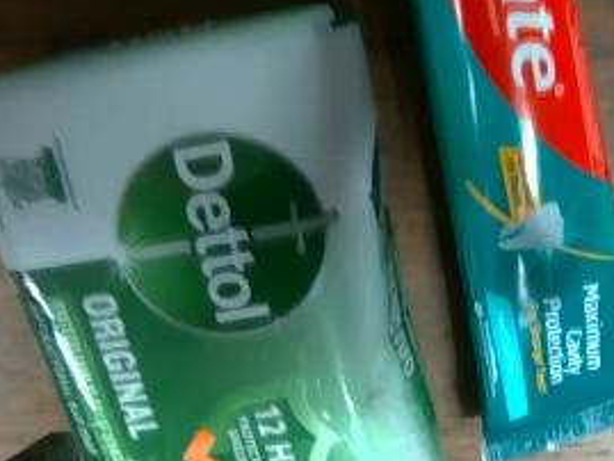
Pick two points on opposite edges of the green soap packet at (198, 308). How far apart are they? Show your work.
True span ≈ 5.0 cm
Endpoints: (40, 341), (396, 268)
Span in pixels = √((396 − 40)² + (341 − 268)²) = 363 px
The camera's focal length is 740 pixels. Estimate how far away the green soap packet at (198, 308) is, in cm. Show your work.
Depth = focal length × true span ÷ span in pixels = 740 × 5.0 ÷ 363 = 10.2 cm
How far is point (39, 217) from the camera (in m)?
0.10
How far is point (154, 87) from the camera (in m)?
0.09
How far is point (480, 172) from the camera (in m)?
0.10
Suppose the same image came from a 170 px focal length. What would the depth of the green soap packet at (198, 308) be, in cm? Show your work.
Depth = focal length × true span ÷ span in pixels = 170 × 5.0 ÷ 363 = 2.3 cm
